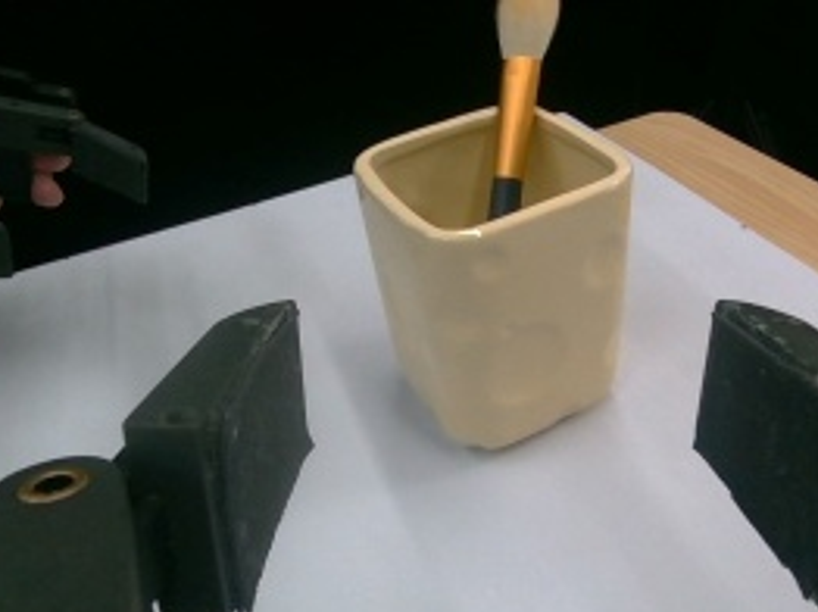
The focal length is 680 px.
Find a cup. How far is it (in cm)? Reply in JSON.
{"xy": [504, 288], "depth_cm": 22.7}
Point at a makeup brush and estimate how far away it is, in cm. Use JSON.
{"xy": [529, 35], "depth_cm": 25.8}
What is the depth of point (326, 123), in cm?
112.4
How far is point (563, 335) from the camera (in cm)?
25.4
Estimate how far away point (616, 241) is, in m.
0.240
